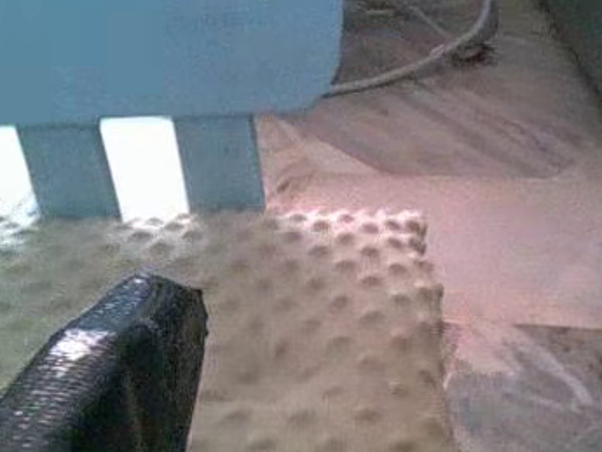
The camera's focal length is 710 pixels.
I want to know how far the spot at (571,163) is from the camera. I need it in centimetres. 109.5 centimetres.
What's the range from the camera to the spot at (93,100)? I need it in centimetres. 41.8 centimetres.
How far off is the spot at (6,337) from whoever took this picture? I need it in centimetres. 34.6 centimetres.
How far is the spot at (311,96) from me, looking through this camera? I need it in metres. 0.409 metres.
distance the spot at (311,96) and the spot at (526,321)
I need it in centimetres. 56.9 centimetres.
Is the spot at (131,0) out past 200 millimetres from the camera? Yes.
